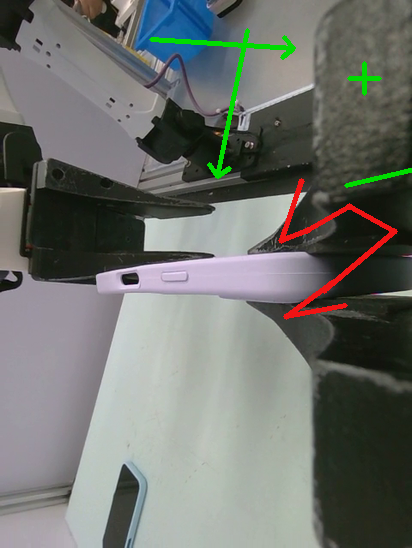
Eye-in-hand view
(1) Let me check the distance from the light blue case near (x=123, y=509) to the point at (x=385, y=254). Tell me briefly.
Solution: My estimate is 25.5 inches.
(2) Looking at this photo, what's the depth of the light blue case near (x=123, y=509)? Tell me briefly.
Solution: About 21.9 inches from the camera.
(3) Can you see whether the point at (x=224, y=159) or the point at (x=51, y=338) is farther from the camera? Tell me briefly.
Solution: The farther one is the point at (x=51, y=338).
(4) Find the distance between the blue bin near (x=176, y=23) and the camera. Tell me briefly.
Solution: Roughly 27.6 inches.
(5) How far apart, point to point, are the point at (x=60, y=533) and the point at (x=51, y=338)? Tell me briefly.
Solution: Just about 15.5 inches.
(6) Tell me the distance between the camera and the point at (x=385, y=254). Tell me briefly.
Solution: 3.5 inches or so.
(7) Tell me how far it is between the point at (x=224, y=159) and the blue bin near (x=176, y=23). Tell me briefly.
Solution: Approximately 14.4 inches.
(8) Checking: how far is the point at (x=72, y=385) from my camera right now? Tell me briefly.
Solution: Its depth is about 30.6 inches.
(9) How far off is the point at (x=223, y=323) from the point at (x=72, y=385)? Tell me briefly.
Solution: About 18.7 inches apart.
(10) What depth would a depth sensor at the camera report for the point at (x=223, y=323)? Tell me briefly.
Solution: The depth is 19.8 inches.
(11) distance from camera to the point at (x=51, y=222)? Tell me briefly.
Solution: I'd say 9.3 inches.
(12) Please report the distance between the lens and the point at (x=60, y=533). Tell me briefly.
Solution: Around 26.7 inches.
